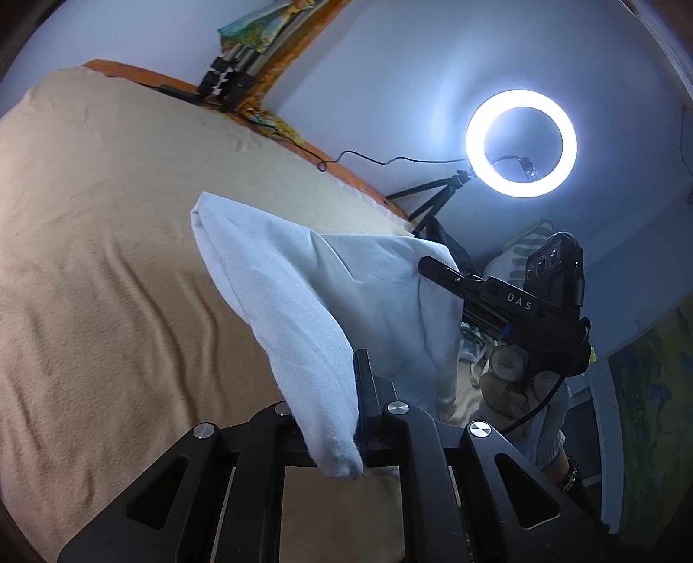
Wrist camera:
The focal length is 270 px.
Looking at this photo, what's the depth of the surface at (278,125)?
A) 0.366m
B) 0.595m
A) 0.366m
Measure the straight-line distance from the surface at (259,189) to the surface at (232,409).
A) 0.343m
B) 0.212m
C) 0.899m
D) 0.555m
B) 0.212m
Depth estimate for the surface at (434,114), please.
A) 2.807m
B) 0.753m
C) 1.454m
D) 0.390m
D) 0.390m
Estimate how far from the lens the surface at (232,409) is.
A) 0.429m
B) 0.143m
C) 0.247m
B) 0.143m
